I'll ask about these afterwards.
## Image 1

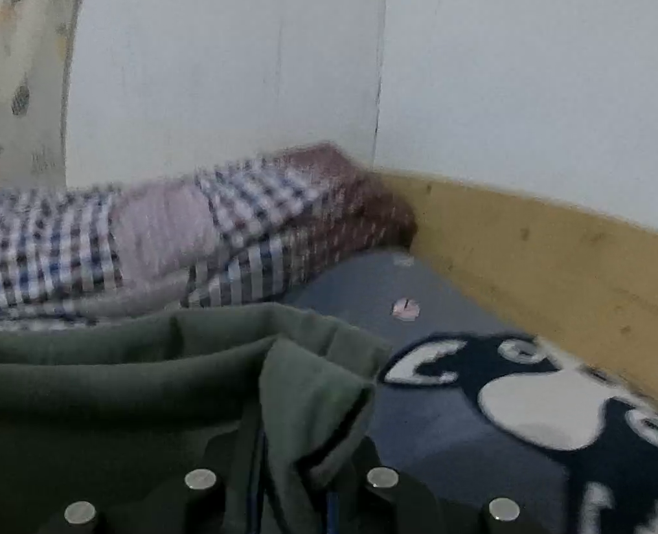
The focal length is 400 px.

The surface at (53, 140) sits 40.9 inches from the camera.
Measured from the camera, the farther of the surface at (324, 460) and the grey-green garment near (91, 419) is the grey-green garment near (91, 419).
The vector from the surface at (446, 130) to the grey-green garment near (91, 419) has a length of 40.4 inches.
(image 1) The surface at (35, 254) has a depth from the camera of 27.5 inches.
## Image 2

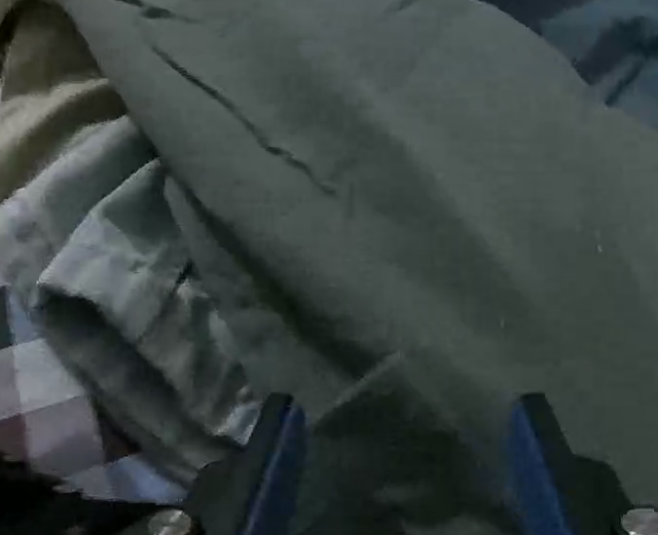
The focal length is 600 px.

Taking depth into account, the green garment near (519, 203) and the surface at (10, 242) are 6.1 inches apart.
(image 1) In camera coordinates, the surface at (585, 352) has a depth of 19.2 inches.
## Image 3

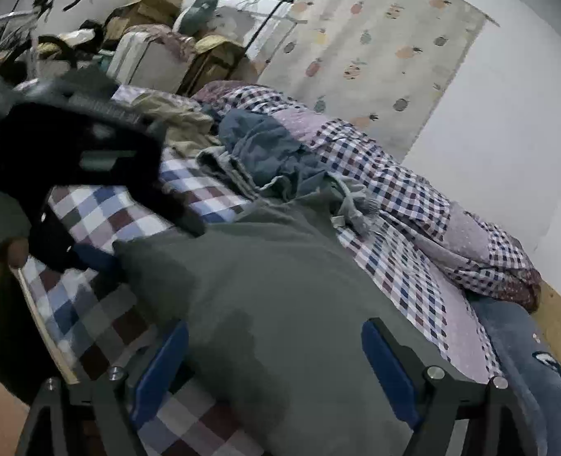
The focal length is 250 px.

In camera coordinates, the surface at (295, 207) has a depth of 15.5 inches.
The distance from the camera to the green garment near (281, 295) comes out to 8.6 inches.
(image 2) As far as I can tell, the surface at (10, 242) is 6.6 inches from the camera.
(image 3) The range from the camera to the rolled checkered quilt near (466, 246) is 31.9 inches.
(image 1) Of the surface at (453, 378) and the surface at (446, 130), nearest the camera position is the surface at (453, 378).
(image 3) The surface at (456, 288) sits 33.6 inches from the camera.
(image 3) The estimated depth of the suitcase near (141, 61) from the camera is 37.7 inches.
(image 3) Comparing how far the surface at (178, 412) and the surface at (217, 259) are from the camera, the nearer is the surface at (178, 412).
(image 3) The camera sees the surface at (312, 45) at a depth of 53.0 inches.
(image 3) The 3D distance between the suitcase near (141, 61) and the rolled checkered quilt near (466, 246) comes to 68.0 inches.
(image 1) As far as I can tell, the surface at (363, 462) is 3.4 inches from the camera.
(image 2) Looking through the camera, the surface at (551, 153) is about 7.0 inches away.
